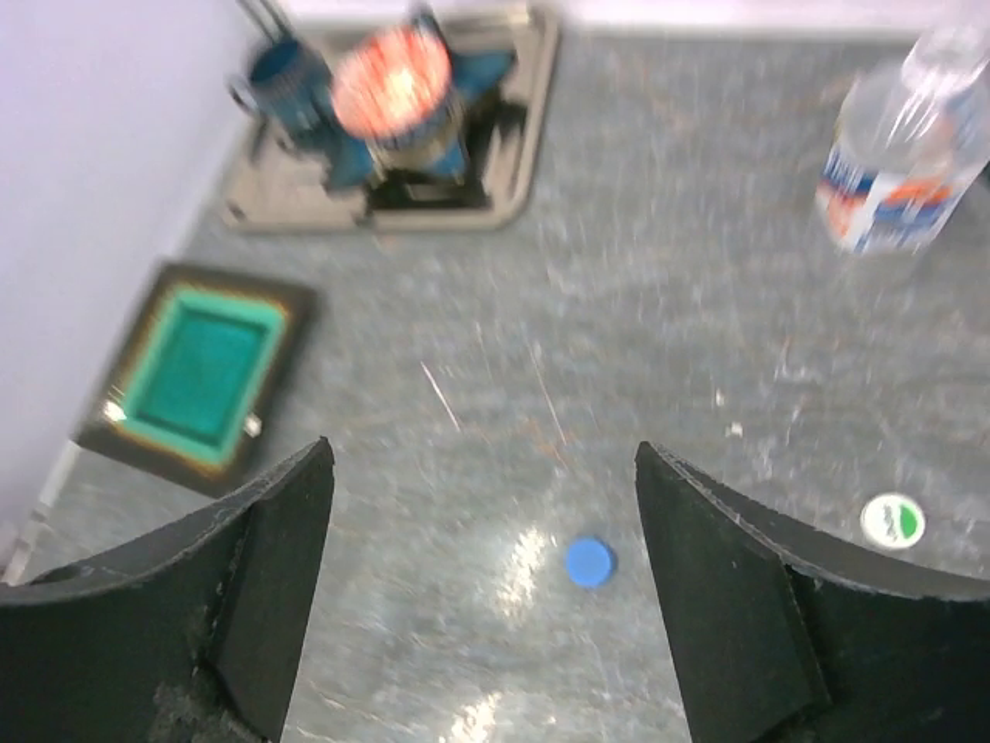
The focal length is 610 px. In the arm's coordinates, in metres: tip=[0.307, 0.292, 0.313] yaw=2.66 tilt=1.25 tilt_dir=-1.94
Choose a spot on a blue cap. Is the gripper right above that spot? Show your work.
Blue cap: at (590, 556)
Spot straight below the gripper: (626, 553)
Error right in the picture ≈ -0.025 m
Error up in the picture ≈ -0.002 m
Picture right, in the arm's axes = (cos(yaw), sin(yaw)) = (cos(2.66), sin(2.66)) = (-0.886, 0.463)
Picture up, in the arm's axes = (-sin(yaw), cos(yaw)) = (-0.463, -0.886)
Move = error right × picture right + error up × picture up = -0.025 × (-0.886, 0.463) + (-0.002) × (-0.463, -0.886) = (0.023, -0.010) m
Target = tip + move = (0.307, 0.292) + (0.023, -0.010) = (0.330, 0.282) m
Length of the move = √(0.023² + (-0.010)²) = 0.025 m
Lined up (within 0.02 m)? 0.025 ≥ 0.02, so no
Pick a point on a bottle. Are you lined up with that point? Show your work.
Bottle: at (913, 130)
Spot straight below the gripper: (626, 553)
Error right in the picture ≈ 0.172 m
Error up in the picture ≈ 0.180 m
Picture right, in the arm's axes = (cos(yaw), sin(yaw)) = (cos(2.66), sin(2.66)) = (-0.886, 0.463)
Picture up, in the arm's axes = (-sin(yaw), cos(yaw)) = (-0.463, -0.886)
Move = error right × picture right + error up × picture up = 0.172 × (-0.886, 0.463) + 0.180 × (-0.463, -0.886) = (-0.236, -0.080) m
Target = tip + move = (0.307, 0.292) + (-0.236, -0.080) = (0.071, 0.212) m
Length of the move = √((-0.236)² + (-0.080)²) = 0.249 m
Lined up (within 0.02 m)? 0.249 ≥ 0.02, so no
